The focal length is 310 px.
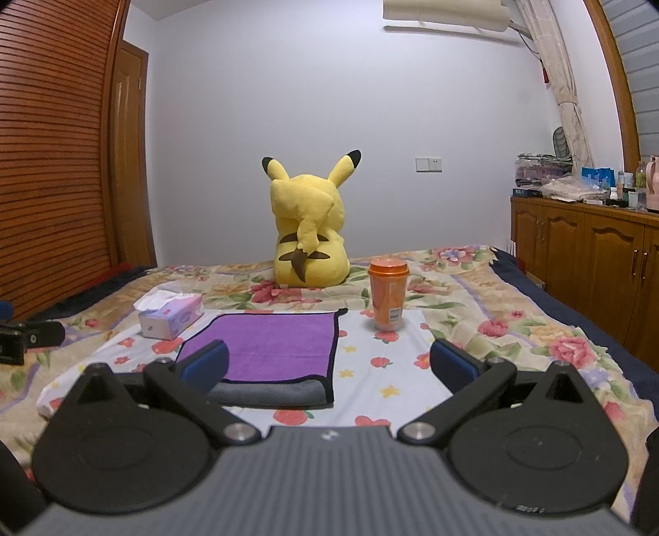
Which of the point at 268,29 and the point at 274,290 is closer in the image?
the point at 274,290

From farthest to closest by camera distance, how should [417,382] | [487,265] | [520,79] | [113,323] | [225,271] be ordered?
[520,79], [225,271], [487,265], [113,323], [417,382]

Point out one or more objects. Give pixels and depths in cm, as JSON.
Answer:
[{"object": "towel", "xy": [271, 346], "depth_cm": 54.9}, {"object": "cup", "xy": [387, 299], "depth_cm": 57.5}]

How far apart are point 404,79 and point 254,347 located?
185.2 cm

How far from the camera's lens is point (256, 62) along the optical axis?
1.65m

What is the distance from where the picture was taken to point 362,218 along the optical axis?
1.89 meters

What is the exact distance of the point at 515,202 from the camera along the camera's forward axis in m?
1.71

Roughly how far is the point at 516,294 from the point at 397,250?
1197mm

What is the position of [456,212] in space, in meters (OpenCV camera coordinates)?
(0.806, -0.377, 1.829)

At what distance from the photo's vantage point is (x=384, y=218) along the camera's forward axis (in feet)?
6.16

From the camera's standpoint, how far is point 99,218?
2.985 ft

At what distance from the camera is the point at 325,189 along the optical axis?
0.93 m

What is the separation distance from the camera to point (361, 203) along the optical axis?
1866mm

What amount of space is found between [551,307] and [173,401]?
83.5 cm

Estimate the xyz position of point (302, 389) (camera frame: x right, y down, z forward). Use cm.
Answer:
(-4.0, 16.0, 38.9)

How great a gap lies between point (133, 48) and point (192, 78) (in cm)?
59.1

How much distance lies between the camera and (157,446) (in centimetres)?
4.5

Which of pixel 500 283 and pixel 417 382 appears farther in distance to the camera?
pixel 500 283
